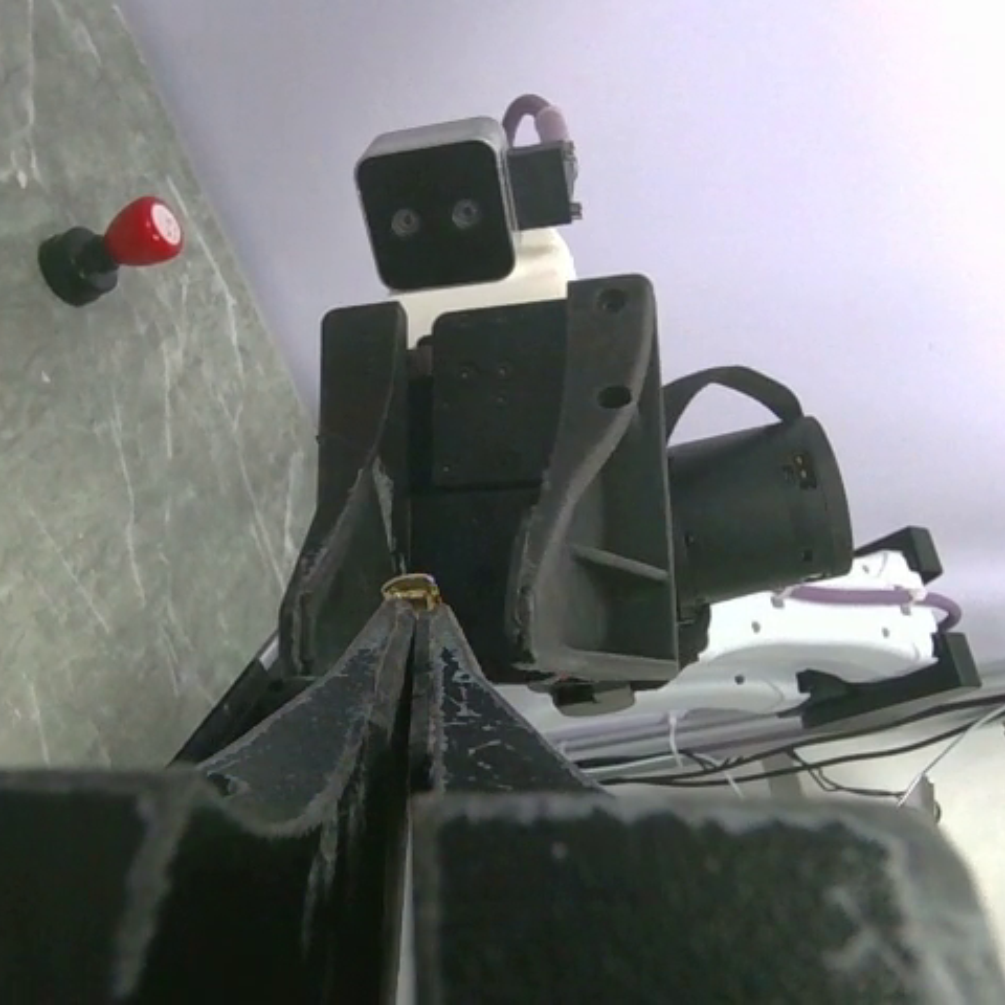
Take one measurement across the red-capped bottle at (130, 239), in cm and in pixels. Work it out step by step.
True size ~ 8.4 cm
Endpoints: (46, 282), (177, 216)
Size in the image = sqrt((177 - 46)**2 + (282 - 216)**2) = 147 px
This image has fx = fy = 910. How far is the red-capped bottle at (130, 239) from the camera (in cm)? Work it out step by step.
Depth = focal length * true size / size in the image = 910 * 8.4 / 147 = 52.0 cm
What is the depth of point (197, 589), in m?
0.556
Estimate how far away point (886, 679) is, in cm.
50.3
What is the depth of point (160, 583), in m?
0.526
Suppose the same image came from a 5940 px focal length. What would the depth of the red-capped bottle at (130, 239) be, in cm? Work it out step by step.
Depth = focal length * true size / size in the image = 5940 * 8.4 / 147 = 339.4 cm
